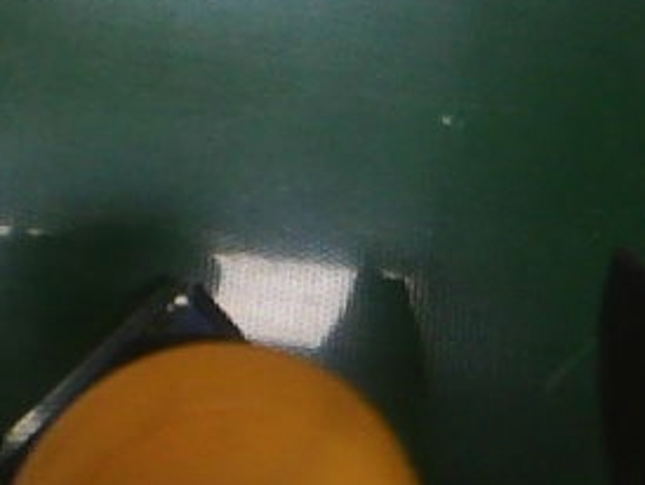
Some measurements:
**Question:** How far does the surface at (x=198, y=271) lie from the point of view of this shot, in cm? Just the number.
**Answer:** 17.7

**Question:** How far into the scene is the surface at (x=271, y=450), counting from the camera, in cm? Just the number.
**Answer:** 10.7

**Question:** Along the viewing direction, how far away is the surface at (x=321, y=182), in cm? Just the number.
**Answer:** 18.0

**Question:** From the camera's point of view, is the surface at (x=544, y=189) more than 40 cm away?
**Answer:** no

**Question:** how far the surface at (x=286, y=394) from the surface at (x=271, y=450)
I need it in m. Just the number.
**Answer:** 0.005

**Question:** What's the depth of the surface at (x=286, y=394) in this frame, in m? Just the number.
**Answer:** 0.110

